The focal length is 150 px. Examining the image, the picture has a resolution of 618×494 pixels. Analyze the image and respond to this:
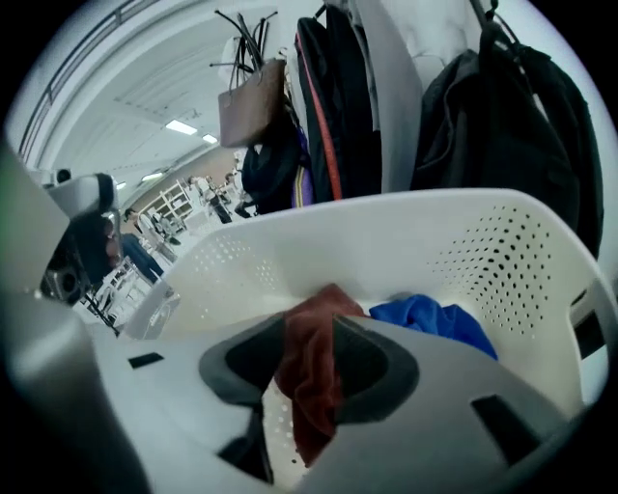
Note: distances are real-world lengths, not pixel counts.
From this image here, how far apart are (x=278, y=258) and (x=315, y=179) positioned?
1.227 ft

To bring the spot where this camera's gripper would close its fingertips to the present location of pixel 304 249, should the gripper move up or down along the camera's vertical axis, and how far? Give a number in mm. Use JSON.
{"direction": "up", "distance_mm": 48}

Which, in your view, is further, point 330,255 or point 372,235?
point 330,255

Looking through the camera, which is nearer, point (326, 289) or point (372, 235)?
point (372, 235)

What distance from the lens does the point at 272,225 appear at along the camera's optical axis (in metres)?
0.140

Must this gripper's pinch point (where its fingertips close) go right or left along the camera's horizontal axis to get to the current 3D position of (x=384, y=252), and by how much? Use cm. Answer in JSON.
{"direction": "right", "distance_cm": 7.5}

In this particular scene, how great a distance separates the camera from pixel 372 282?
0.147 m

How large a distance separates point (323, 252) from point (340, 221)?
0.039 metres

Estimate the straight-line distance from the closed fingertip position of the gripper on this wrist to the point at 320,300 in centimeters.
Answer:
4.9

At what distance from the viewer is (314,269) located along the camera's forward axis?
16.1cm

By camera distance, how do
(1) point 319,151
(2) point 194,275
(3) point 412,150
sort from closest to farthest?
(2) point 194,275 → (3) point 412,150 → (1) point 319,151

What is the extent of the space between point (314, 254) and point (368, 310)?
97 millimetres

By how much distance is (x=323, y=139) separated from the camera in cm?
35.1

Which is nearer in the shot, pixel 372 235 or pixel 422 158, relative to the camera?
pixel 372 235

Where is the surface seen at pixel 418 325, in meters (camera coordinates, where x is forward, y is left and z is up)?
(0.105, -0.102, -0.074)

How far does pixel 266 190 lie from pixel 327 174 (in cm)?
28.6

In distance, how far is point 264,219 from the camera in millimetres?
139

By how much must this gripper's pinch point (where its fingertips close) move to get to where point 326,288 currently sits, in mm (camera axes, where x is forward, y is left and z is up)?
(56, -29, 2)

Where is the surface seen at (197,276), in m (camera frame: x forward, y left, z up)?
(0.156, 0.139, -0.040)

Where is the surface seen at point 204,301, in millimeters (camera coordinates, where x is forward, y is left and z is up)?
(158, 134, -73)

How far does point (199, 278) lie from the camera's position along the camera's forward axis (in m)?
0.158

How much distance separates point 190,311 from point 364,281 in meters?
0.208

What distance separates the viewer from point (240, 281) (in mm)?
206

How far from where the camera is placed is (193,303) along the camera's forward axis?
14.5cm

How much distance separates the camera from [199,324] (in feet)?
0.477

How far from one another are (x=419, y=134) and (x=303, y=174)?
41.4 centimetres

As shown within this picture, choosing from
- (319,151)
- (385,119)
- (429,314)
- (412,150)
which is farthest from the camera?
(319,151)
